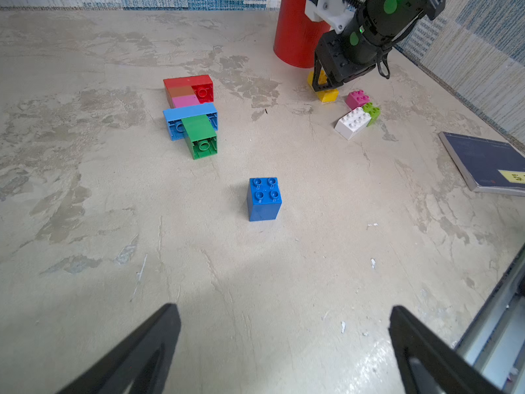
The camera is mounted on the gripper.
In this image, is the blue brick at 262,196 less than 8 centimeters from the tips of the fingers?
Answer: Nope
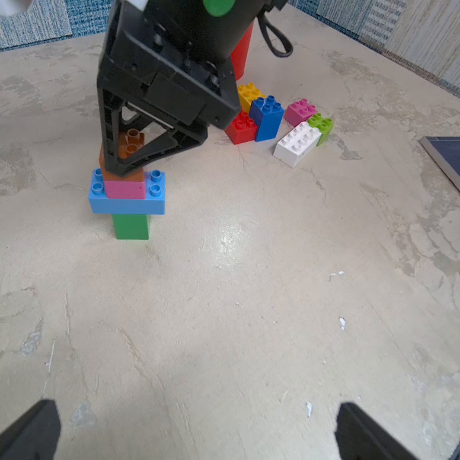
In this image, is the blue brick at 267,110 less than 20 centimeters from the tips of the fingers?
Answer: Nope
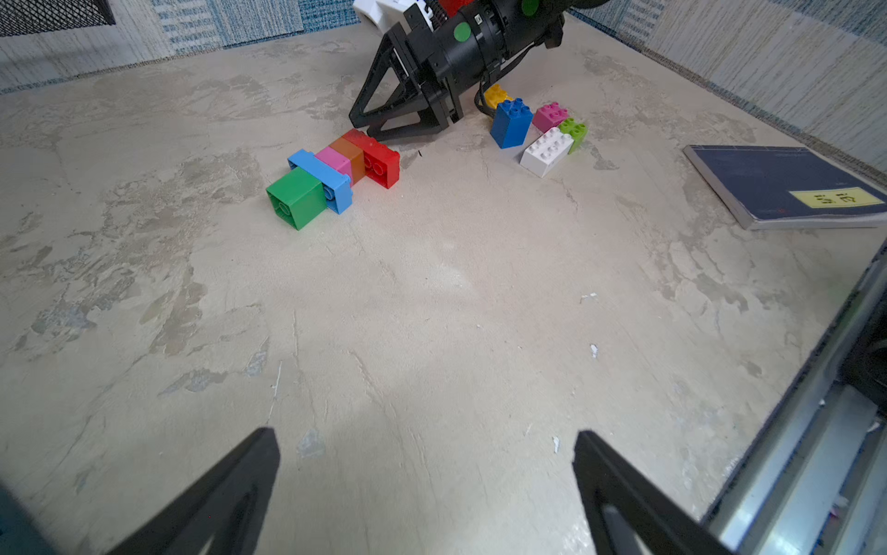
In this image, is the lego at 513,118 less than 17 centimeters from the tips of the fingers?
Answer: Nope
